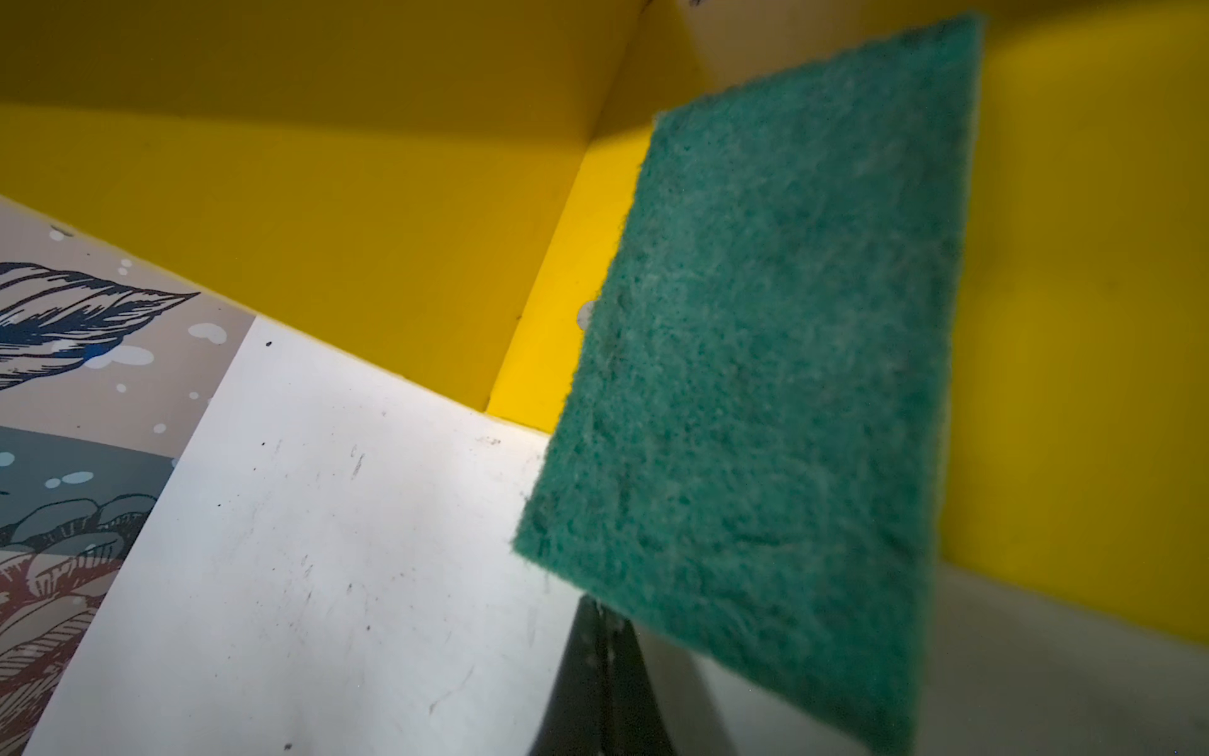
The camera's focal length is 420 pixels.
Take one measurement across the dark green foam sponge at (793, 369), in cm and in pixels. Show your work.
Actual size ≈ 6.7 cm
Endpoints: (584, 346), (947, 387)
Size in pixels = √((947 - 584)² + (387 - 346)²) = 365 px
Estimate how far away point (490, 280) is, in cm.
13.9
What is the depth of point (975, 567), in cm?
6.8
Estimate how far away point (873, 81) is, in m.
0.08
